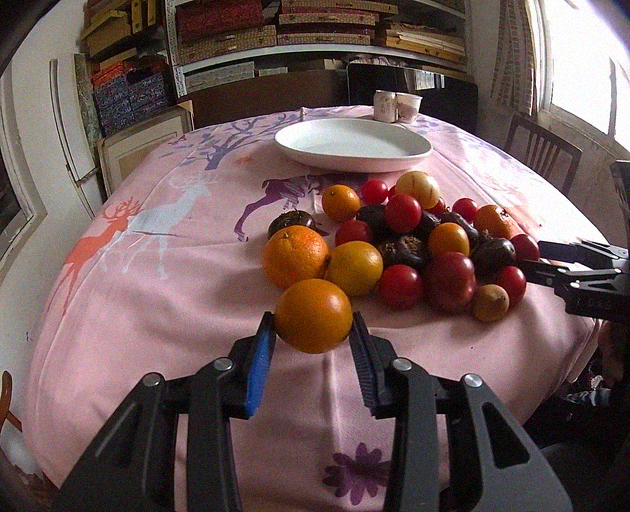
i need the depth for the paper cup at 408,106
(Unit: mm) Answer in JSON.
{"result_mm": 521}
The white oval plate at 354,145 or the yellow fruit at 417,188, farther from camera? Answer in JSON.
{"result": "white oval plate"}
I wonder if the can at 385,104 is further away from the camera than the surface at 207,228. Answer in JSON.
{"result": true}
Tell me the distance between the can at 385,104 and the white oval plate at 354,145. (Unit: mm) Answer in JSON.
{"result_mm": 272}
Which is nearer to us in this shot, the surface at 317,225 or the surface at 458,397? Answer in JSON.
{"result": "surface at 458,397"}
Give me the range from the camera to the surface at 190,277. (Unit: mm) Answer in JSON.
{"result_mm": 189}
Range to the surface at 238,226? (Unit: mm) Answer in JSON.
{"result_mm": 242}
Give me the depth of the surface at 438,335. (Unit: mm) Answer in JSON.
{"result_mm": 132}
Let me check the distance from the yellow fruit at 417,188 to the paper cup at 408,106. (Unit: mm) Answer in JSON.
{"result_mm": 512}
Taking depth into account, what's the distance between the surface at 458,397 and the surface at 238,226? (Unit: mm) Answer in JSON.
{"result_mm": 234}
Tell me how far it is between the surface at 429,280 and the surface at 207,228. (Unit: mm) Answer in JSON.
{"result_mm": 218}
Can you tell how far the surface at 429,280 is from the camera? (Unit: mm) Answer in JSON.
{"result_mm": 145}
